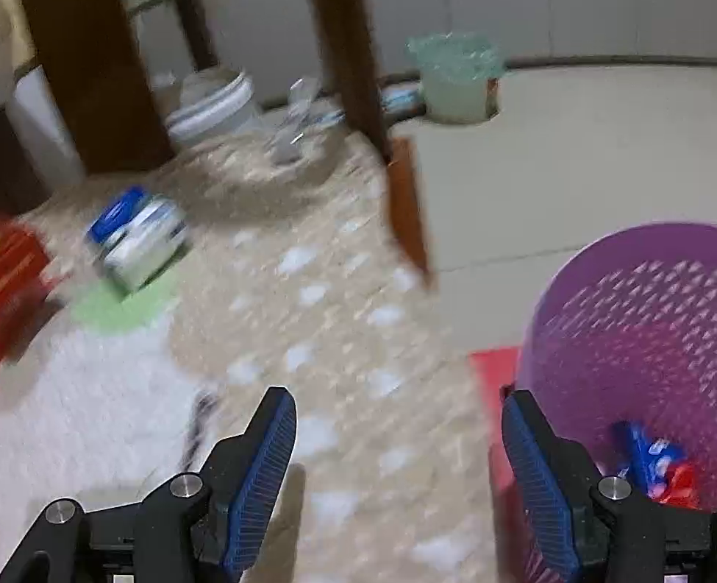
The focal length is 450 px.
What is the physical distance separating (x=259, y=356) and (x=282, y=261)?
5.8 cm

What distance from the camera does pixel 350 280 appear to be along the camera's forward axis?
0.204m

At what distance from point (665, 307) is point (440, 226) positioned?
2.225 ft

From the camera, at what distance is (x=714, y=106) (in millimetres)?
1086

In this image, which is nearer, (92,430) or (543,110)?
(92,430)

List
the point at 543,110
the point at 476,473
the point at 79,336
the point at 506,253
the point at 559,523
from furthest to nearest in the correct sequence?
the point at 543,110 → the point at 506,253 → the point at 79,336 → the point at 476,473 → the point at 559,523

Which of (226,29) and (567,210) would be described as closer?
(567,210)

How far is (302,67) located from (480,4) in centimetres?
64.4

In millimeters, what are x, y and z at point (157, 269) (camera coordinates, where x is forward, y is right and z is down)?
(258, -123, -12)

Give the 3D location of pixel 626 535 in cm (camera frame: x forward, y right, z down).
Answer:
(6.1, 4.6, 4.4)

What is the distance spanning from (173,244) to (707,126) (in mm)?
1471

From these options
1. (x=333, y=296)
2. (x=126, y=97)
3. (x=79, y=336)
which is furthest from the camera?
(x=126, y=97)

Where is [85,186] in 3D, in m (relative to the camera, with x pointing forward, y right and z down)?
(0.320, -0.229, -0.084)

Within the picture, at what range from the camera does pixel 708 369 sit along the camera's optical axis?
0.826ft

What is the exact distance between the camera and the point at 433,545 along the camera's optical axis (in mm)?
118

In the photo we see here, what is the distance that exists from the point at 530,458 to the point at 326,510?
0.072 m

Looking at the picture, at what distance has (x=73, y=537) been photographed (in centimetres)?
5.9

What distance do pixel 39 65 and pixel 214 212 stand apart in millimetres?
192

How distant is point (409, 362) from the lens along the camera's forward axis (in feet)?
0.543

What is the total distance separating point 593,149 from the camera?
1009mm

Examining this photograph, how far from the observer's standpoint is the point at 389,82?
145.9cm

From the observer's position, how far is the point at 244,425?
16.7cm

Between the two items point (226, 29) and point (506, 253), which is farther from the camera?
point (226, 29)
